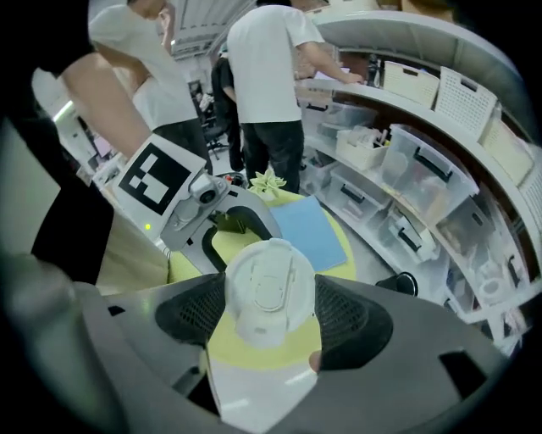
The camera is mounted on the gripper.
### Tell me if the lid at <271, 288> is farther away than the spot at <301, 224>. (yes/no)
No

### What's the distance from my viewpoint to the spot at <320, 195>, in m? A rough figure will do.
Roughly 1.08 m.

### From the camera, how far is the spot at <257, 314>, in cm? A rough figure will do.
The spot at <257, 314> sits about 8 cm away.

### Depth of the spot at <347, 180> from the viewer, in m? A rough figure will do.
Roughly 0.76 m from the viewpoint.

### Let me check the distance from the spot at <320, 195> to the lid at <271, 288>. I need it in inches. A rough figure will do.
approx 44 in

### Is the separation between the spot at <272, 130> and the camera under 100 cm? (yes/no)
Yes

